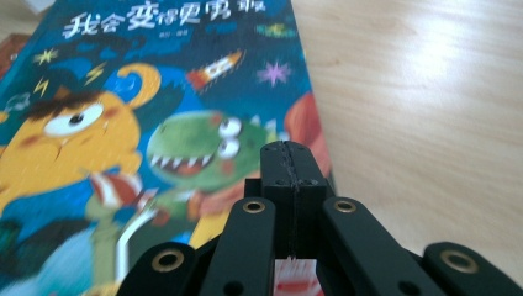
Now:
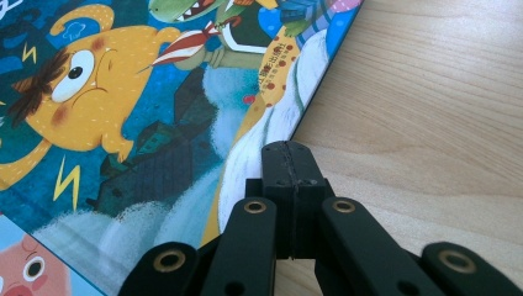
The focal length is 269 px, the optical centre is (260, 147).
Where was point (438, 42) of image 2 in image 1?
[405, 109]
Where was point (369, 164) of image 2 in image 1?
hidden
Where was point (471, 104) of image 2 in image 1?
[436, 162]
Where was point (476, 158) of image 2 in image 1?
[444, 210]
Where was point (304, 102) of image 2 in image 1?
hidden
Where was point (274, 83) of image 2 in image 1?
hidden
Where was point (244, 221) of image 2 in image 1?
on the gripper
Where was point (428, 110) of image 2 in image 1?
[401, 167]
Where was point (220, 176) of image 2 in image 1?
hidden
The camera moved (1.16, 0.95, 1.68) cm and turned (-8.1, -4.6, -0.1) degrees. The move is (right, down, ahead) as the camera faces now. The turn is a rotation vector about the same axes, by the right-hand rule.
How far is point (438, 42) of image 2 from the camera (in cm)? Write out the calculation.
Match in image 1: (405, 109)
Lens distortion: small
Corrected for the turn = (405, 109) rotated by (8.1, 4.6, 0.1) degrees = (440, 66)
Parallax in y = 66 - 42 = 24 px
Pixels from centre = 66 - 147 = -81 px
Depth = (focal length · move down - pixels from centre · move ahead) / parallax = (269 · 0.95 - (-81) · 1.68) / 24 = (255.55 - (-136.08)) / 24 = 391.63 / 24 = 16.3 cm
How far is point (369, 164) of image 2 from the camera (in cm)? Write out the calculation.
Match in image 1: hidden, so can't triangulate
Depth ≈ 13.1 cm
